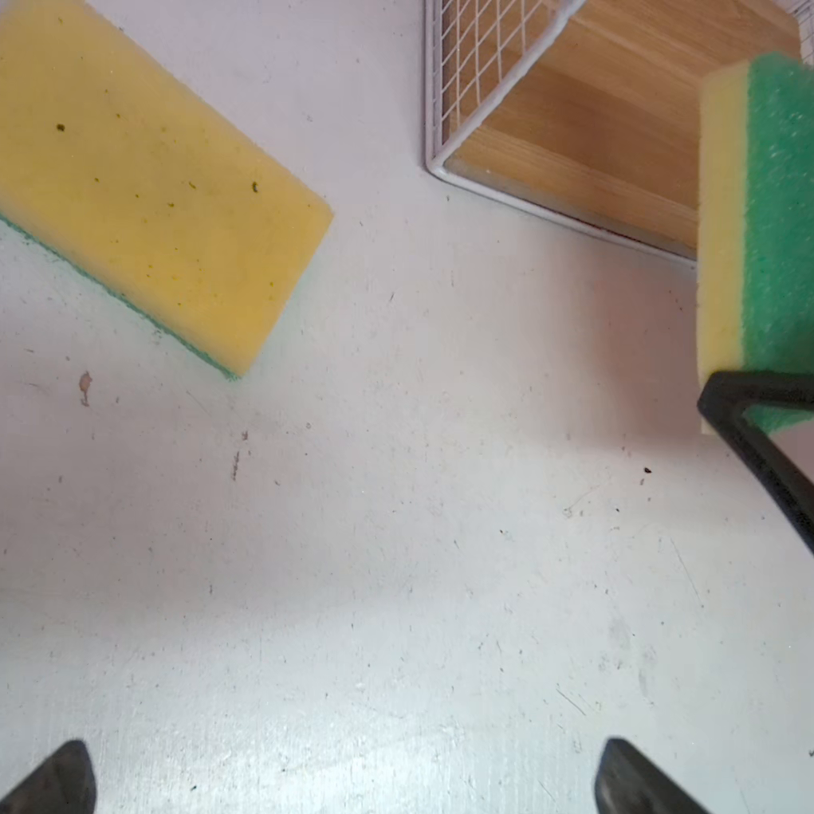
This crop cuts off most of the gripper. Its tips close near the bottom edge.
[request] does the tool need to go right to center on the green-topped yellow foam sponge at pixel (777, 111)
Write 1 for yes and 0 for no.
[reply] 1
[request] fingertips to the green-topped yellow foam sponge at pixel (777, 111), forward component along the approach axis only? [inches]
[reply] Counting only the direction the gripper points, the green-topped yellow foam sponge at pixel (777, 111) is ahead of the jaw tips by 6.4 inches.
